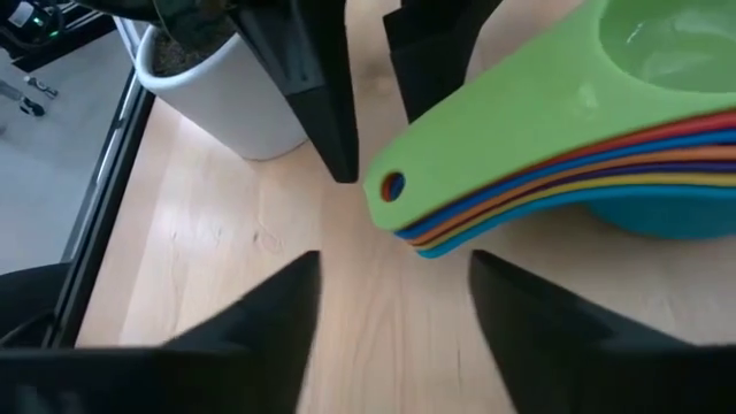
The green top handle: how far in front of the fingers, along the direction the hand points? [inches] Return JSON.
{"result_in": 0.3}
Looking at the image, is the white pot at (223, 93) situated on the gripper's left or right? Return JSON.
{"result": "left"}
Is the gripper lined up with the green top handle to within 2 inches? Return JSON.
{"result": false}
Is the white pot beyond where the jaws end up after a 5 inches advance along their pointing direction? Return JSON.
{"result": false}
